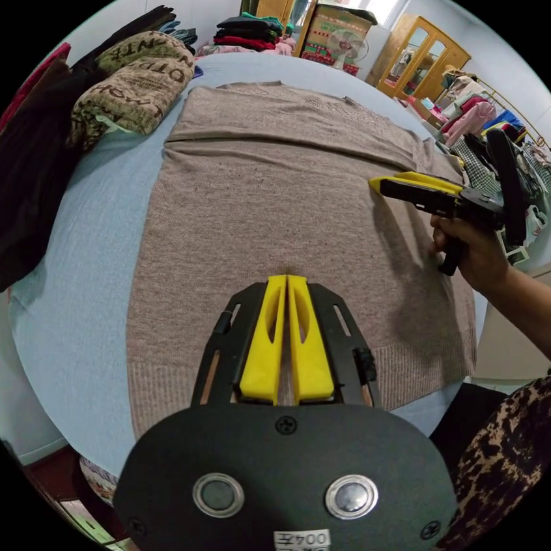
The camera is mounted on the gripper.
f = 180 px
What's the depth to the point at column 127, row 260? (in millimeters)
About 169 mm.
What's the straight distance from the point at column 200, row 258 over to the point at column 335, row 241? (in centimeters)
About 14.9 cm.
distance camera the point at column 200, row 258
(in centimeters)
About 17.8 cm.
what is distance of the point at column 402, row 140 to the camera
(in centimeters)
About 31.3 cm.
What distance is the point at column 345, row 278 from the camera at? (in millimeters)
About 193 mm.
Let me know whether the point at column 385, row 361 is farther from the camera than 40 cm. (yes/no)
No.
